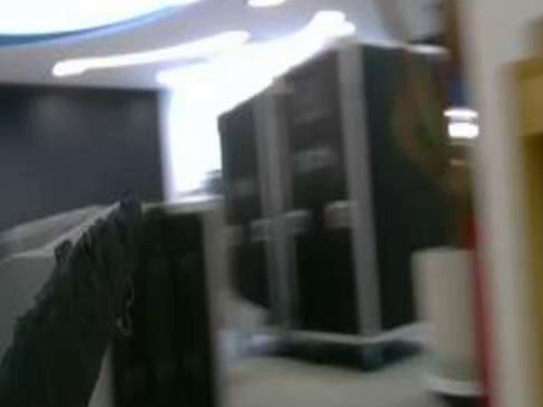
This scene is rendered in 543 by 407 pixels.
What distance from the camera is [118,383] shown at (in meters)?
1.86

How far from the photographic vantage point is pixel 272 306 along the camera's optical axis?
3349mm

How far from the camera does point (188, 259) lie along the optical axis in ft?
6.68

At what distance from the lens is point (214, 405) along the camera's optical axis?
2.07 meters

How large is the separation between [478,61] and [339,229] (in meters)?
1.37

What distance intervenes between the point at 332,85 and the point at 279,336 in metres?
1.20

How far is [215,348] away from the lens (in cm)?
207.5

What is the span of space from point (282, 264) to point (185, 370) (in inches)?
52.17

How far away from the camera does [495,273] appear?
1553 millimetres

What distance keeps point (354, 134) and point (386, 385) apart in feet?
3.29

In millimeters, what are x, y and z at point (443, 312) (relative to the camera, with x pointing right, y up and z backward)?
(663, -317, -1994)

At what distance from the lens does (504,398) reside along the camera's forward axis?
155.3 cm

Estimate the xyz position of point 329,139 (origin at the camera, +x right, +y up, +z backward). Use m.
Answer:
(0.324, 0.259, -2.918)

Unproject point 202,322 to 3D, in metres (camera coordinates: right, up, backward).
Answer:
(-0.256, -0.342, -2.056)

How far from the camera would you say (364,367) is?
2.83m

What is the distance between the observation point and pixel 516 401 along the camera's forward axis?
1.53 m

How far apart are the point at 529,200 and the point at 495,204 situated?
0.71 m
